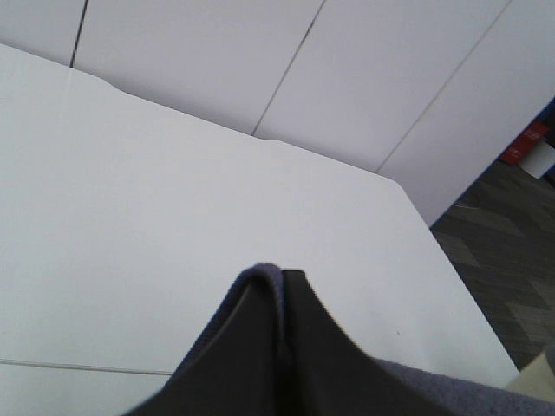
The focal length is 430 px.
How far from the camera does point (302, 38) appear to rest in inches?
35.76

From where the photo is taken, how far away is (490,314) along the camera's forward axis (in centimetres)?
227.2

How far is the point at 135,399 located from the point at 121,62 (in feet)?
2.117

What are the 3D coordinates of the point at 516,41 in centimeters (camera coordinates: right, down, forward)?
(58.3, -35.8, 104.6)

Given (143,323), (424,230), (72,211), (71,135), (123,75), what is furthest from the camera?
(424,230)

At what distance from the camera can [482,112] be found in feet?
3.872

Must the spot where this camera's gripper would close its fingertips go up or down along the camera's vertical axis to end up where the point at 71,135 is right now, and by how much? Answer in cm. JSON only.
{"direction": "up", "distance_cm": 11.8}

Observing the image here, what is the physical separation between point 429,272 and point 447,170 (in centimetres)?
50.0

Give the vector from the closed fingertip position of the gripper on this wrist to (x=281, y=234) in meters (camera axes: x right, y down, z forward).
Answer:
(0.010, 0.050, 0.643)

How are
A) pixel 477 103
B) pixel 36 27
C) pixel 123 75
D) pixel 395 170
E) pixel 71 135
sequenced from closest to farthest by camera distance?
pixel 71 135 < pixel 36 27 < pixel 123 75 < pixel 477 103 < pixel 395 170

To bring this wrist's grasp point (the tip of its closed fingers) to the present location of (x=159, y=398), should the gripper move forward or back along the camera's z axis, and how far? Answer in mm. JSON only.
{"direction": "back", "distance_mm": 58}

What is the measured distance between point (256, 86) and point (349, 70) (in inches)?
8.61

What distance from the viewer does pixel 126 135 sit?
76.9 cm

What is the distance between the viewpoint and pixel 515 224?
3483mm

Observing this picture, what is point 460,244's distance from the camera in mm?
2743

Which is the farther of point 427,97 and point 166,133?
point 427,97

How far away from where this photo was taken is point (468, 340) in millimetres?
790

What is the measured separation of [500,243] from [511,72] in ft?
7.496

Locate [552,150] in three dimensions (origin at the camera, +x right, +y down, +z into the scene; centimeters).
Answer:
(300.3, -41.9, 468.4)

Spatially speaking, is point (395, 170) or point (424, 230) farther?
point (395, 170)

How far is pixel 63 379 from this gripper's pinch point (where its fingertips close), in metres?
0.395

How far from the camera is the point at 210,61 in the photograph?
895 millimetres

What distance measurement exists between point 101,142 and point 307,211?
40.4 centimetres

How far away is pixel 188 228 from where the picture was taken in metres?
0.665

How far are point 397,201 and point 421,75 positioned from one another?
316 millimetres

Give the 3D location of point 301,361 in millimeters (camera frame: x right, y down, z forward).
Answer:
(4, 30, 75)

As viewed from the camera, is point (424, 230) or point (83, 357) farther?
point (424, 230)
